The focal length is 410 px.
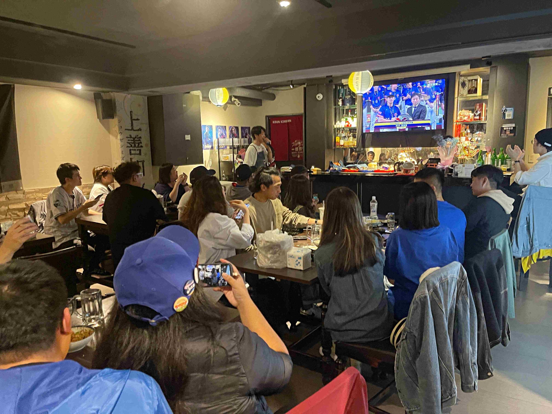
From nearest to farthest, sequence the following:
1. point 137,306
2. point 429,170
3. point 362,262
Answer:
1. point 137,306
2. point 362,262
3. point 429,170

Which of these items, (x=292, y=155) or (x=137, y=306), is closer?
(x=137, y=306)

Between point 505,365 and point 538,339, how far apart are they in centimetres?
57

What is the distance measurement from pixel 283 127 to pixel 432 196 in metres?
9.28

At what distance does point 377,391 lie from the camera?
2562mm

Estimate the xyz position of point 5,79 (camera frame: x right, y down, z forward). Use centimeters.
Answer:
(-348, -164, 525)

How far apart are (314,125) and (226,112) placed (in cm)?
286

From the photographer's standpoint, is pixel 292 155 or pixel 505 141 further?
pixel 292 155

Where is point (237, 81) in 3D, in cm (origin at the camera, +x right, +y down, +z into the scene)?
(-55, -179, 582)

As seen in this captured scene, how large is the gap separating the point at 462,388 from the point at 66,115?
6.39 metres

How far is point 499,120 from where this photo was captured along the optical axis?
702cm

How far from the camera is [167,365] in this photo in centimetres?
107

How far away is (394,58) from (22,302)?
14.5 feet

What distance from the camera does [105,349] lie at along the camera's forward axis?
1125 mm

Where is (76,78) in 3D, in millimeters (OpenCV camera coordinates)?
(-2871, -1846, 5867)

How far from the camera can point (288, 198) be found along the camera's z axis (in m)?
4.10

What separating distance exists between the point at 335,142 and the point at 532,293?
5.39 meters

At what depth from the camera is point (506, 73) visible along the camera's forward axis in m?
6.86

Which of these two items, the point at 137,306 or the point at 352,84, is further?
the point at 352,84

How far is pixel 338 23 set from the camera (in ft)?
15.3

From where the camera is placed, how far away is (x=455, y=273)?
195 cm

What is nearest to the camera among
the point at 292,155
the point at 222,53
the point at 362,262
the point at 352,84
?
the point at 362,262

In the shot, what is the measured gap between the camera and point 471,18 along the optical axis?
12.9ft
